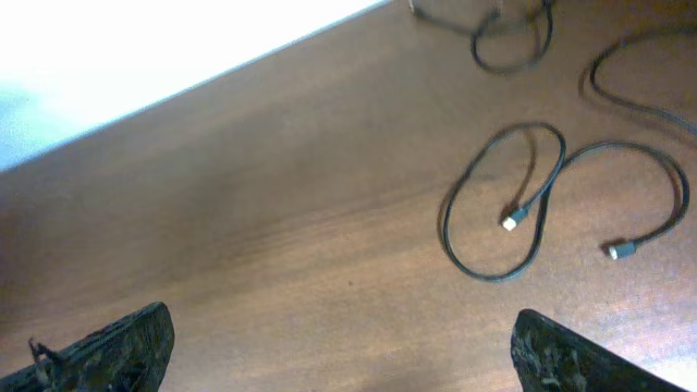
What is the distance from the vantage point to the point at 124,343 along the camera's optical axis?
74mm

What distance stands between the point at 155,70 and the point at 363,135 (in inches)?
18.50

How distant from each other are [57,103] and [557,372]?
3.154 feet

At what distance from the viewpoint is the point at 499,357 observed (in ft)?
1.301

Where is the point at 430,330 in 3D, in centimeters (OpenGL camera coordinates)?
(10.4, -16.6, -43.0)

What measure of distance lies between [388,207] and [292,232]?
0.152 meters

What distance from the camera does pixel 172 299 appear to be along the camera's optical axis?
565 millimetres

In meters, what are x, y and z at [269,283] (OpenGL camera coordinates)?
(-0.112, -0.131, -0.522)

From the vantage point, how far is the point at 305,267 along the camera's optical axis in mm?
513

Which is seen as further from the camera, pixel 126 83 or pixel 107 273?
pixel 126 83

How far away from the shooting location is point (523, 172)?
465mm

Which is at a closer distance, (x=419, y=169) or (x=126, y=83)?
(x=419, y=169)

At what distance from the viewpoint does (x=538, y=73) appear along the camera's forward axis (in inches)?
20.18

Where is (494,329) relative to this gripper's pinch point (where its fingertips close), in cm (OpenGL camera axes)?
(17.4, -12.1, -31.3)

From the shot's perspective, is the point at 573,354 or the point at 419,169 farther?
the point at 419,169

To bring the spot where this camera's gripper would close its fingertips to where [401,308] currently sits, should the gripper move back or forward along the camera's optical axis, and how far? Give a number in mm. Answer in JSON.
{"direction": "forward", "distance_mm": 355}

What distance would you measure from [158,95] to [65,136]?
0.265 metres

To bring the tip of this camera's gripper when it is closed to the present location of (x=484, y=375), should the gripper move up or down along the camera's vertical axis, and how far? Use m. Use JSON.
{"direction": "down", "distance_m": 0.168}

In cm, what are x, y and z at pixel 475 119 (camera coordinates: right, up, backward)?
(19.0, 11.1, -51.6)

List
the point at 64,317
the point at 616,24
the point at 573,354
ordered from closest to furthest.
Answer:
the point at 573,354
the point at 616,24
the point at 64,317

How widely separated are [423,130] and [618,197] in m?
0.261

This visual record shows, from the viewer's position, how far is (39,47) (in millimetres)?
628

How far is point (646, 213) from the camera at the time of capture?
403 mm

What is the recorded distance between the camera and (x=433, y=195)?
493 millimetres

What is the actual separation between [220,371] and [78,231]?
444 millimetres

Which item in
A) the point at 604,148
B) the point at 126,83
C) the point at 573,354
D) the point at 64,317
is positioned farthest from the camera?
the point at 126,83

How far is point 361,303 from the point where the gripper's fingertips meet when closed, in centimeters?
39.0
